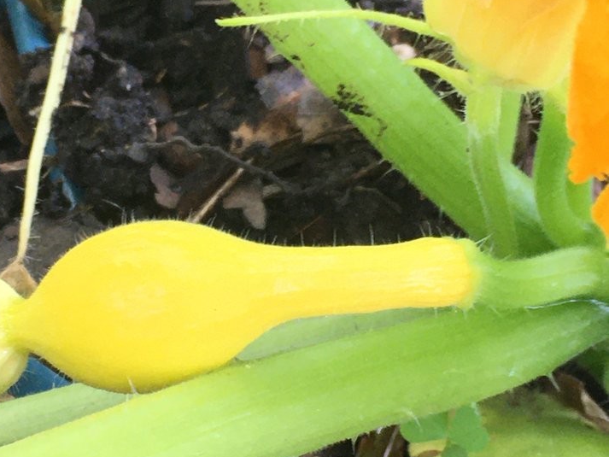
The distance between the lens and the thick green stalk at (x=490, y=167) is 32.1 cm.
